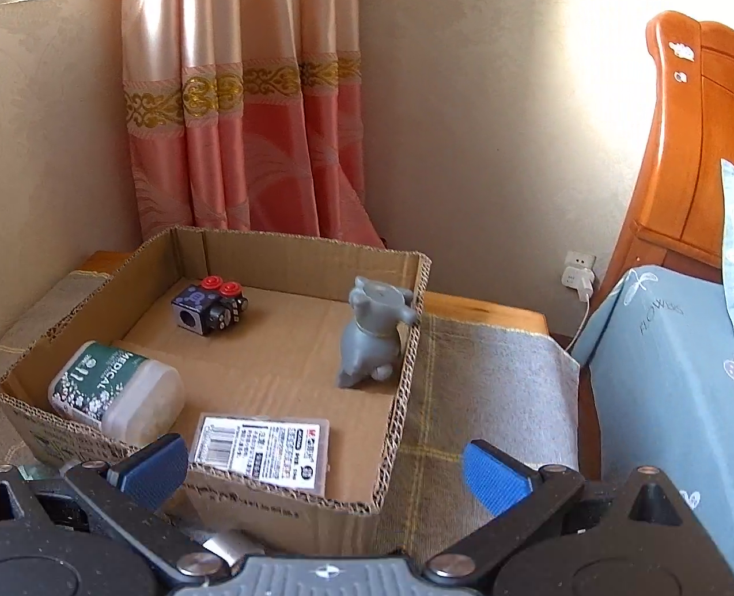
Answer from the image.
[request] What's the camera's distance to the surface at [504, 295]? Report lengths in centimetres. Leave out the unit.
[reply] 117.3
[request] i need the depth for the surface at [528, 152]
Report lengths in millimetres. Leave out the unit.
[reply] 953
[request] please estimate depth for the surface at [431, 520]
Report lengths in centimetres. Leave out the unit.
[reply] 24.3
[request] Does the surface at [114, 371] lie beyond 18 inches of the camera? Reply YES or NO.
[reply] NO.
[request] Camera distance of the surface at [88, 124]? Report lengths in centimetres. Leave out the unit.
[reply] 43.5
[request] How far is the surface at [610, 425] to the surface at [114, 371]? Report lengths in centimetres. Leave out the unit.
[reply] 86.8
